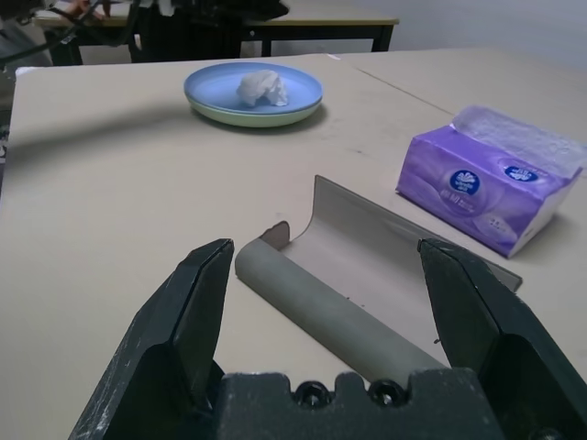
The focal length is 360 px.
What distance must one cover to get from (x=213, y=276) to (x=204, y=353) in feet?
0.071

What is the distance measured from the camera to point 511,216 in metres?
0.280

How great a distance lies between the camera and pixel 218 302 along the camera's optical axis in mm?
111

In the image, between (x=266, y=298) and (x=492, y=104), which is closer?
(x=266, y=298)

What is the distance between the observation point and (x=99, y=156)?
1.204ft

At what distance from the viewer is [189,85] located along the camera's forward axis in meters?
0.484

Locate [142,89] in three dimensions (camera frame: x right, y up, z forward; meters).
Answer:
(-0.215, 0.193, 0.528)

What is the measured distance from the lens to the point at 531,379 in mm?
72

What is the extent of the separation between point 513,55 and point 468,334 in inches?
48.93

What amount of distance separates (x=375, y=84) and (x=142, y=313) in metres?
0.667

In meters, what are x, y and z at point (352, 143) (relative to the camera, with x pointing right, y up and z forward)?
(0.080, 0.096, 0.449)

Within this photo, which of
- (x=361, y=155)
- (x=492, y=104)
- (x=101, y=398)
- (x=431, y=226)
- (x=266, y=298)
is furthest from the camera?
(x=492, y=104)

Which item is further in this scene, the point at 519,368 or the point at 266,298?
the point at 266,298

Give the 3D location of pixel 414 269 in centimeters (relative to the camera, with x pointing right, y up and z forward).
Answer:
(8.8, -3.4, 25.4)

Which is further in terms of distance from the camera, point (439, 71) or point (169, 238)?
point (439, 71)

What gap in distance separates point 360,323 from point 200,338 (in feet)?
0.418

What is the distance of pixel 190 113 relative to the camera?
0.479m

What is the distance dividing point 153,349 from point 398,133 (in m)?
0.473

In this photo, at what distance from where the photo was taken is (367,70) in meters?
0.742

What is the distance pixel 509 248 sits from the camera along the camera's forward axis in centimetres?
28.9

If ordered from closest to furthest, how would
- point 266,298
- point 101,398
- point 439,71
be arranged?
point 101,398 → point 266,298 → point 439,71

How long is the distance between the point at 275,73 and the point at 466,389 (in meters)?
0.487

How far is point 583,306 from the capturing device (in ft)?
0.852
